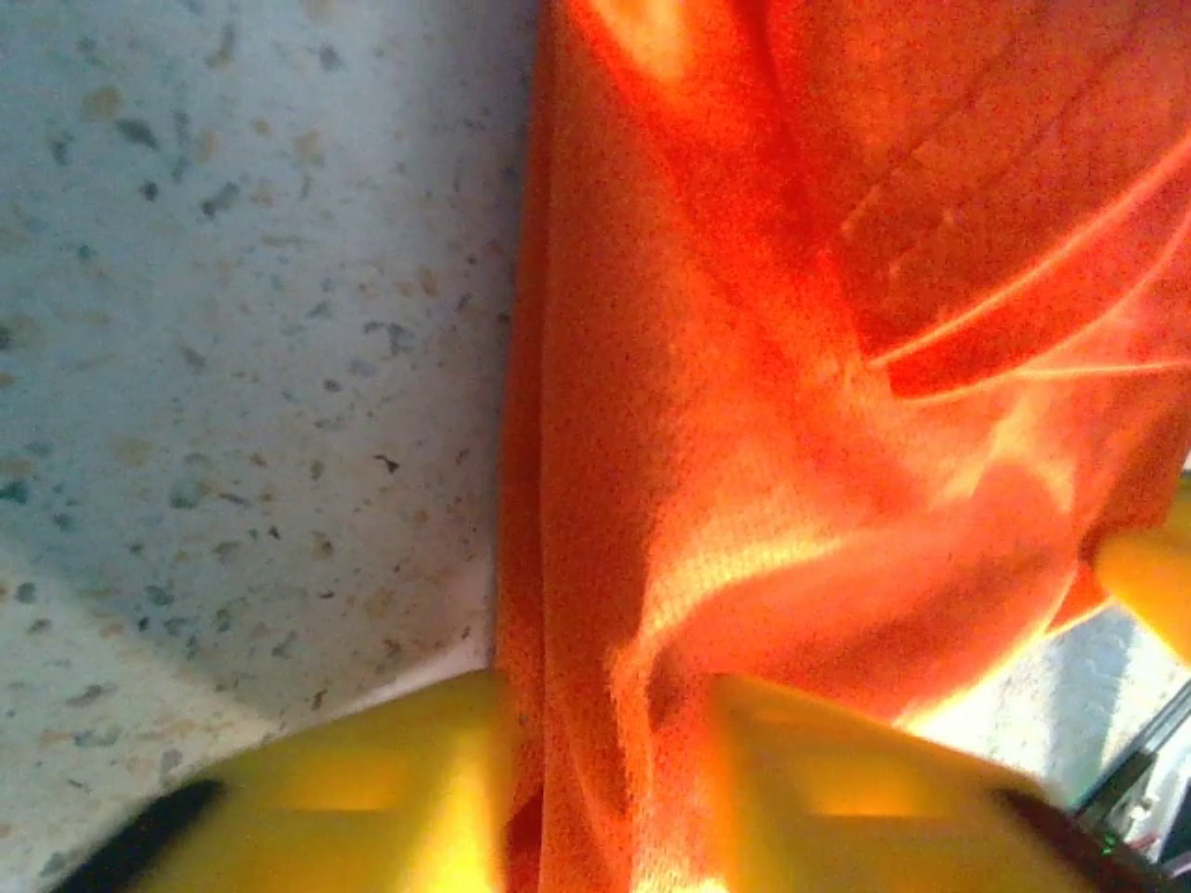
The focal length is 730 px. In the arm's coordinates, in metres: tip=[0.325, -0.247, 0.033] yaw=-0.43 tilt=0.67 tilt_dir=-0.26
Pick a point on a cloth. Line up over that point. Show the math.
Cloth: at (745, 466)
Going straight down, the gripper lands at: (605, 711)
Error right in the picture ≈ 0.024 m
Error up in the picture ≈ 0.027 m
Picture right, in the arm's axes = (cos(yaw), sin(yaw)) = (cos(-0.43), sin(-0.43)) = (0.909, -0.417)
Picture up, in the arm's axes = (-sin(yaw), cos(yaw)) = (0.417, 0.909)
Move = error right × picture right + error up × picture up = 0.024 × (0.909, -0.417) + 0.027 × (0.417, 0.909) = (0.033, 0.015) m
Target = tip + move = (0.325, -0.247) + (0.033, 0.015) = (0.358, -0.232) m
Length of the move = √(0.033² + 0.015²) = 0.036 m
Lined up already (within 0.02 m)? 0.036 ≥ 0.02, so no
